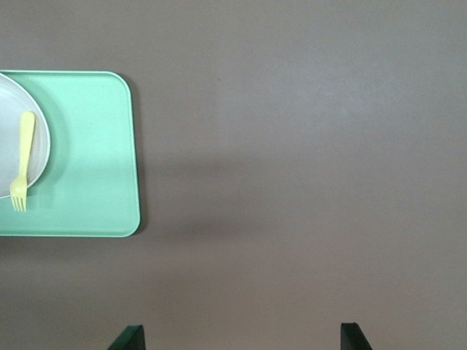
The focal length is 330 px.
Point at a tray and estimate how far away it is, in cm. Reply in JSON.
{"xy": [91, 155], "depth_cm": 53.9}
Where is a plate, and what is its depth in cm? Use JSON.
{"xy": [1, 112], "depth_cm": 52.1}
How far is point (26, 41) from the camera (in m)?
0.502
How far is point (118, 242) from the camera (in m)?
0.579
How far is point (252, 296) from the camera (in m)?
0.601
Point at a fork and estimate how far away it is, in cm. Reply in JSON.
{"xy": [22, 159], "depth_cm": 53.4}
